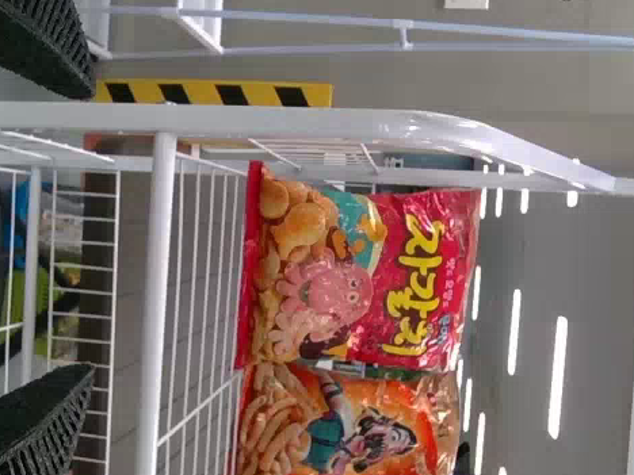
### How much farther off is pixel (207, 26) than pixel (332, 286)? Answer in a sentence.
The front-to-back separation from pixel (332, 286) back to pixel (207, 26) is 0.965 m.

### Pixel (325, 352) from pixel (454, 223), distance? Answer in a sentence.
distance from pixel (325, 352) to pixel (454, 223) is roughly 0.160 m

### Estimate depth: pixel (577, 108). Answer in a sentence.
The z-distance from the camera to pixel (577, 108) is 1.432 m.

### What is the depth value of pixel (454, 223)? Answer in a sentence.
The depth at pixel (454, 223) is 0.474 m.

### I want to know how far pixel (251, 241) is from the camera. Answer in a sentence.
In camera coordinates, pixel (251, 241) has a depth of 0.430 m.

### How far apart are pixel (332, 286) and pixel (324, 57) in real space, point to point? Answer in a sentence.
Measured point to point, pixel (332, 286) and pixel (324, 57) are 1.255 m apart.

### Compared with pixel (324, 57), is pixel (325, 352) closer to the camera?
yes

